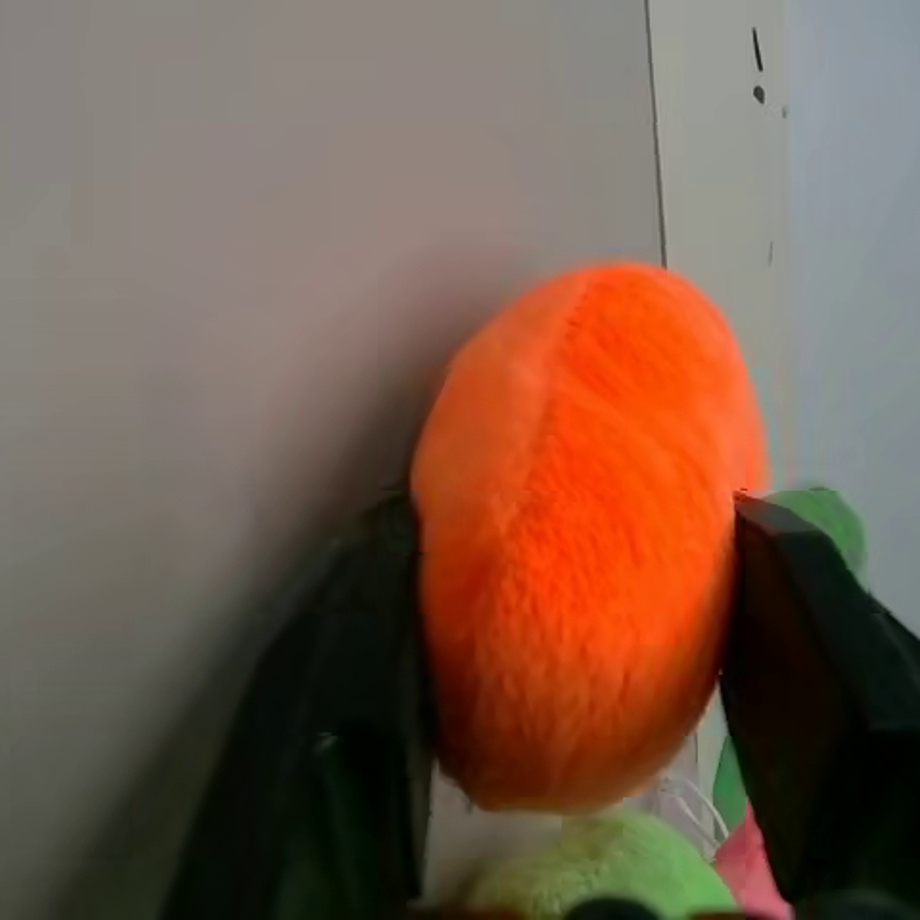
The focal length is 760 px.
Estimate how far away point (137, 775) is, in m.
0.073
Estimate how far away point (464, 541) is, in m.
0.073
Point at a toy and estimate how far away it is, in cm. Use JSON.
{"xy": [577, 539], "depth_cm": 7.2}
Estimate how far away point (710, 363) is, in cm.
9.2
